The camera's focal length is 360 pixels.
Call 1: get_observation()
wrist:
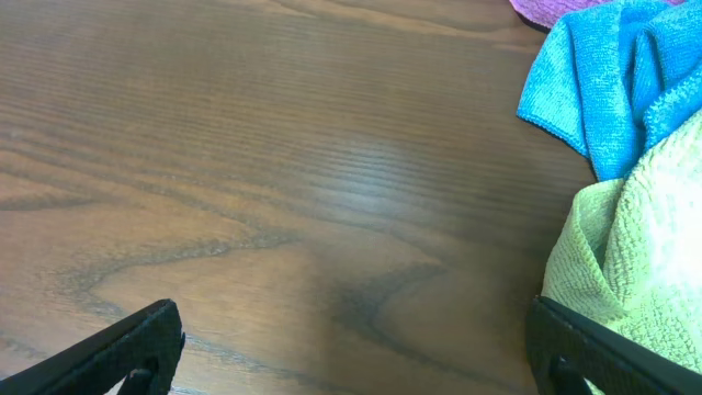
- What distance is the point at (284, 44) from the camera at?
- 261 mm
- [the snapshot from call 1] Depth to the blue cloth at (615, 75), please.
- 198 mm
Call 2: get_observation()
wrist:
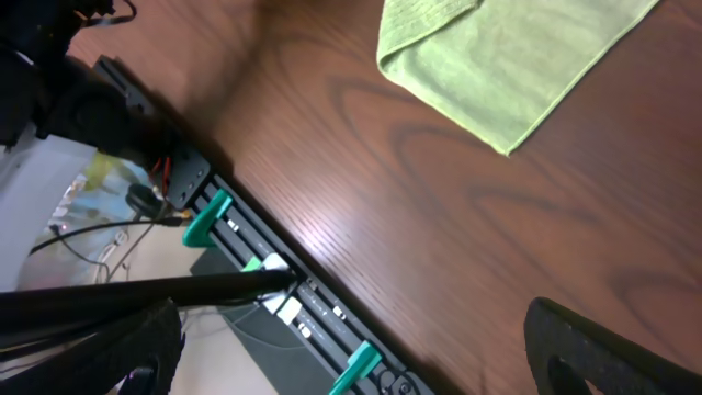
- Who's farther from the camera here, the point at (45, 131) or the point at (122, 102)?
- the point at (122, 102)
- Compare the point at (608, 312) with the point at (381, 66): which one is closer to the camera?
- the point at (608, 312)
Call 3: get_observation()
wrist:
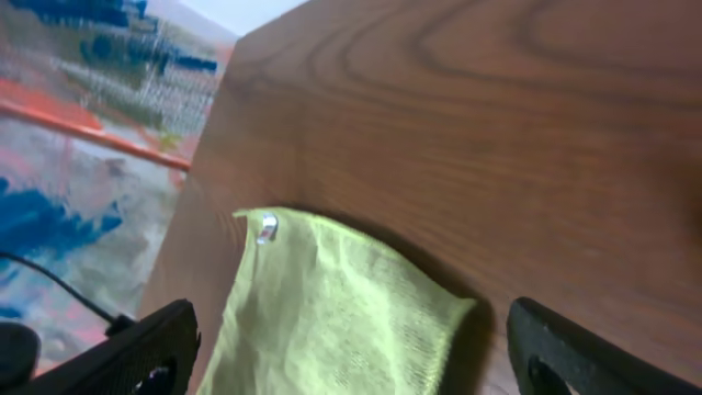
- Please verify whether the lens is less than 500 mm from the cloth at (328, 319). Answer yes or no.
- yes
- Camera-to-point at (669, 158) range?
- 126 mm
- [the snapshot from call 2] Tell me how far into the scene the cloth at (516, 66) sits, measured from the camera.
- 345 mm
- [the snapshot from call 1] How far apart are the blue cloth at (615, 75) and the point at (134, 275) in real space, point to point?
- 281 mm
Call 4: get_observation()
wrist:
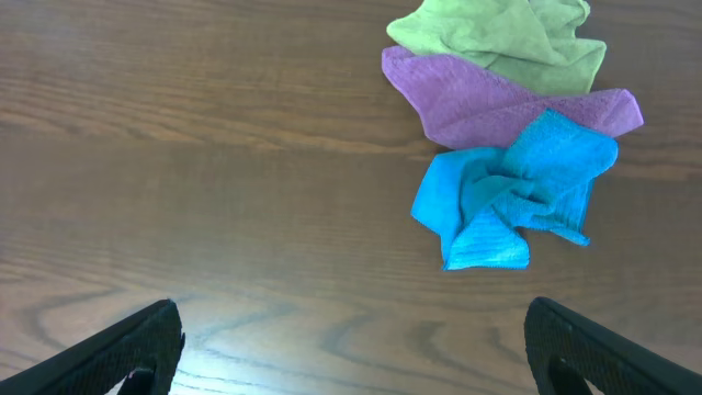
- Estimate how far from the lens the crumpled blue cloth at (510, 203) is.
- 348 mm
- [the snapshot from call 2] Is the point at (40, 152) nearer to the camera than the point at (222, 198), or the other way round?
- the point at (40, 152)
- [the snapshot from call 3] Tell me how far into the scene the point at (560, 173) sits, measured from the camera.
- 155 mm
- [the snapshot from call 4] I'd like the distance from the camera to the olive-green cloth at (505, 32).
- 402 mm
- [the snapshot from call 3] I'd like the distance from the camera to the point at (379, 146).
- 267 mm
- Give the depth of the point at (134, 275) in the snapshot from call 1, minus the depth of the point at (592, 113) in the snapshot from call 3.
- 28 mm
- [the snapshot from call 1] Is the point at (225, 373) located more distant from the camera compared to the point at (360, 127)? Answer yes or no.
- no
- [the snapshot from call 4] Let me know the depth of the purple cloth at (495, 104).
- 383 mm
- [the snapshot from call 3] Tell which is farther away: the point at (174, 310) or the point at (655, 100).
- the point at (655, 100)
